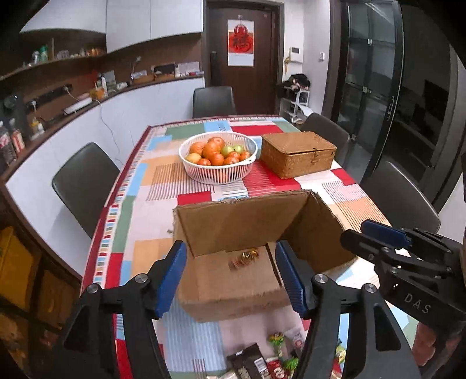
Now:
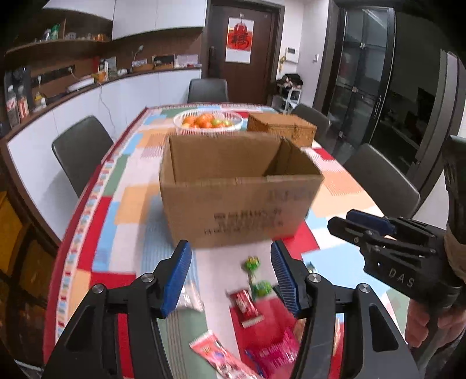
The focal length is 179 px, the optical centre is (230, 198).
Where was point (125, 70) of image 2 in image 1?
[125, 84]
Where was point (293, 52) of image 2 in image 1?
[297, 51]
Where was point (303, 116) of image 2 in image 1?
[318, 129]
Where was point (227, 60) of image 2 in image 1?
[230, 64]
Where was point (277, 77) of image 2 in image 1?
[283, 79]
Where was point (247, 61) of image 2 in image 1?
[251, 64]
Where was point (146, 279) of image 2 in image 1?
on the gripper
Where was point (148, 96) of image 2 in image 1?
[151, 110]
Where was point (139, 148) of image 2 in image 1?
[144, 186]
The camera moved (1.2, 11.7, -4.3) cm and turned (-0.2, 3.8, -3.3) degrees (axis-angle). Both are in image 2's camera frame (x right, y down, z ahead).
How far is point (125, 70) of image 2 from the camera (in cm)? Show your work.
Same point in image 1: (125, 84)
Lens distortion: too large to triangulate
Depth ~ 136.8 cm
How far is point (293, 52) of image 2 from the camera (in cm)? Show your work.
Same point in image 1: (297, 51)
Lens distortion: too large to triangulate
Depth ~ 163.9 cm
